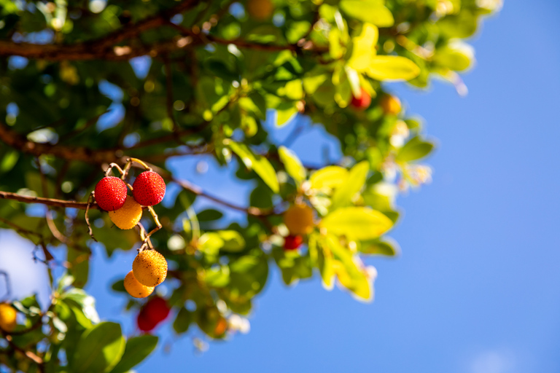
Check whether the width of the ripe red fruit located at (149, 189) is under 0.9 cm. Return a boolean. Answer: False
How much jaw opening does the unripe yellow fruit located at (149, 268) require? Answer in a sentence. Answer: Side to side, the width of the unripe yellow fruit located at (149, 268) is about 2.0 cm.
real length of the fruit cluster located at (131, 218)? Answer in a sentence. Answer: The real-world length of the fruit cluster located at (131, 218) comes to approximately 7.3 cm.
Any idea how wide the fruit cluster located at (131, 218) is? Answer in a sentence. Answer: The real width of the fruit cluster located at (131, 218) is roughly 3.8 cm.
